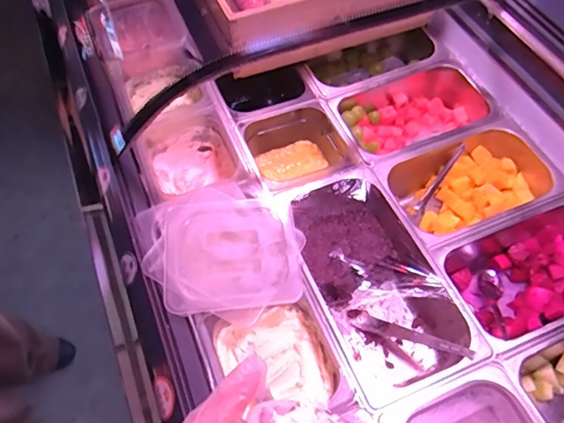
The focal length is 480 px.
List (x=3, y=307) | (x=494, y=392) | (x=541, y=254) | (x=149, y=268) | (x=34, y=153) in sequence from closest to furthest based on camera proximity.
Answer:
(x=494, y=392) < (x=149, y=268) < (x=541, y=254) < (x=3, y=307) < (x=34, y=153)

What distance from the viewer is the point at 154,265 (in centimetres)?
63.7

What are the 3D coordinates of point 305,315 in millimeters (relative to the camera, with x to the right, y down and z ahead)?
(33, 144, 665)

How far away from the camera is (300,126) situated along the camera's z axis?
0.86m

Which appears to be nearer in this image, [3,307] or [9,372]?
[9,372]

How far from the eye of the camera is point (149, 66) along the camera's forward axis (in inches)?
36.95

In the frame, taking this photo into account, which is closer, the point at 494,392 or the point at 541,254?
the point at 494,392

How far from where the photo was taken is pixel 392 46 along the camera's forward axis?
1.02m

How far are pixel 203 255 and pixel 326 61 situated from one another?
57.2 cm

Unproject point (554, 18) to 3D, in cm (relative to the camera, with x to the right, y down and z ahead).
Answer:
(44.6, -31.5, 78.8)

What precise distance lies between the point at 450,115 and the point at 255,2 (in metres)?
0.41

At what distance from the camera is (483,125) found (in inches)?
31.92

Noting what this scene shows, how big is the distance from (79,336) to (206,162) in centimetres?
106.5

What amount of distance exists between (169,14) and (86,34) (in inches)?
7.08

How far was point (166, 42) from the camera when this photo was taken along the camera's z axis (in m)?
0.93

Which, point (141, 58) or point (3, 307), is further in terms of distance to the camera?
point (3, 307)

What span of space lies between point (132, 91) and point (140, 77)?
3.2 cm

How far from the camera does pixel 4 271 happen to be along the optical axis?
1.61m

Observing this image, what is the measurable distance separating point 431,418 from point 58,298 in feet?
4.74

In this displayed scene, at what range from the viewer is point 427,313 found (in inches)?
28.11

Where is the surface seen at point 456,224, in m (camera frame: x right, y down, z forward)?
(0.273, 0.020, 0.754)

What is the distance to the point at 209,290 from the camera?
0.63m

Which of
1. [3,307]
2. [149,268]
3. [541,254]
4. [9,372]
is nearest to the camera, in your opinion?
[149,268]
